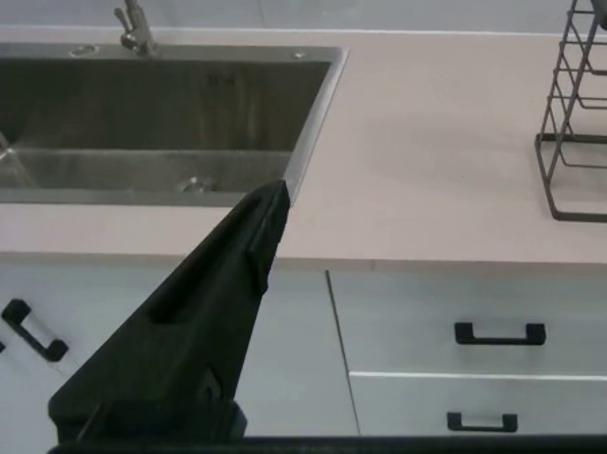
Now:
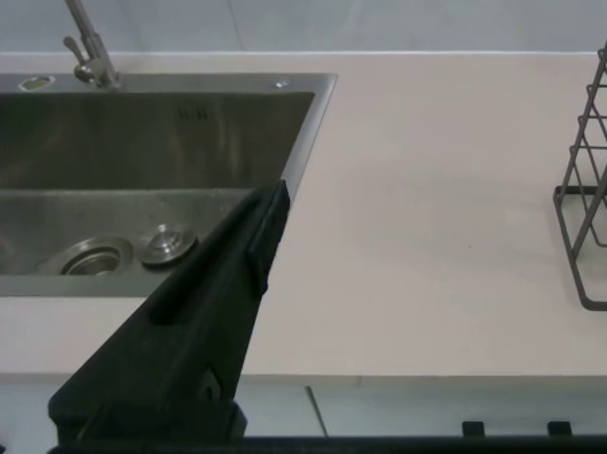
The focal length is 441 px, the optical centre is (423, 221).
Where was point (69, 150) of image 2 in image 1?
[110, 112]
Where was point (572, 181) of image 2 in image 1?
[548, 126]
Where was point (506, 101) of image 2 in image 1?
[497, 72]
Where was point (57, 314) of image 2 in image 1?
[127, 216]
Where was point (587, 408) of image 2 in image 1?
[557, 304]
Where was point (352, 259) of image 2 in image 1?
[366, 183]
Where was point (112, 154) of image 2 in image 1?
[148, 116]
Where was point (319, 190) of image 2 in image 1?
[336, 134]
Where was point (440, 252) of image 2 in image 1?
[438, 179]
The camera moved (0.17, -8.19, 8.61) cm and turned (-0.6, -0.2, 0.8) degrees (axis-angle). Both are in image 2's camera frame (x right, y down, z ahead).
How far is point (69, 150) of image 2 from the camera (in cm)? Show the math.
Match in image 1: (110, 112)
Lens distortion: small
Without the rotation = (110, 112) rotated by (0.6, 0.2, -0.8) degrees = (110, 112)
Disparity in x = 110 - 69 = 41 px
Pixels from centre = 110 - 423 = -313 px
Depth = (focal length · move right - pixels from centre · move ahead) / disparity = (441 · 0.17 - (-313) · 8.61) / 41 = (74.97 - (-2694.93)) / 41 = 2769.9 / 41 = 67.6 cm
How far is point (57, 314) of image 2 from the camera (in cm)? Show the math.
Match in image 1: (127, 216)
Lens distortion: small
Without the rotation = (127, 216) rotated by (0.6, 0.2, -0.8) degrees = (129, 216)
Disparity in y = 216 - 314 = -98 px
Pixels from centre = 216 - 221 = -5 px
Depth = (focal length · move down - pixels from centre · move ahead) / disparity = (441 · (-8.19) - (-5) · 8.61) / (-98) = (-3611.79 - (-43.05)) / (-98) = -3568.74 / (-98) = 36.4 cm
